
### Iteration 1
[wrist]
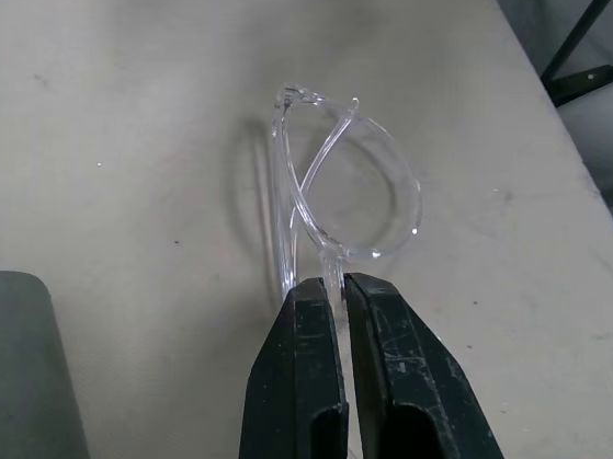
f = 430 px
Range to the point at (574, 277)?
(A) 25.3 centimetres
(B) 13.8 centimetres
(B)


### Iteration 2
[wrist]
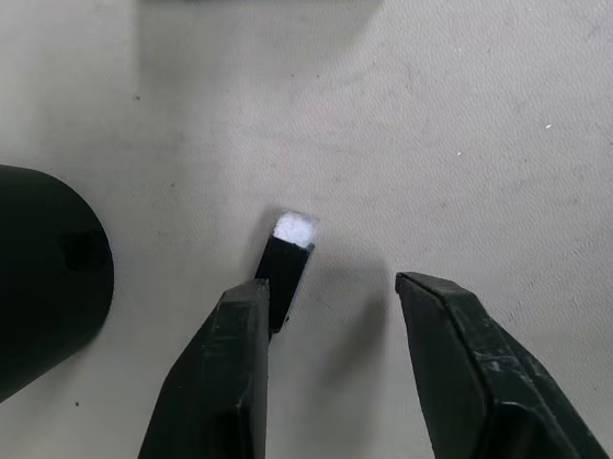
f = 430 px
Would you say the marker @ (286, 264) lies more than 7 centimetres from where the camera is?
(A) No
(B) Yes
(B)

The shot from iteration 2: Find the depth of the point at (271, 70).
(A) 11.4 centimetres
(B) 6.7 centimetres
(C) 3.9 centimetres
(A)

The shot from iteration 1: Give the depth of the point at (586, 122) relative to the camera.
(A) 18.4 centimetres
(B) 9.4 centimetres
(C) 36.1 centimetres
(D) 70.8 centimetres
(C)

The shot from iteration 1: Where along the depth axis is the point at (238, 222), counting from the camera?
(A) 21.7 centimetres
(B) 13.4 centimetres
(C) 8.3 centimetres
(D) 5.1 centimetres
(B)

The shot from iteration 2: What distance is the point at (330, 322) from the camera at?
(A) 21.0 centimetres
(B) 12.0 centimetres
(B)

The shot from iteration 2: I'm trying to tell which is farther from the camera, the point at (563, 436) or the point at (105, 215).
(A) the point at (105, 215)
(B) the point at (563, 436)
(A)

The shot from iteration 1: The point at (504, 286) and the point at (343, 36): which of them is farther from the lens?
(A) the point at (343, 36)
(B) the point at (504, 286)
(A)

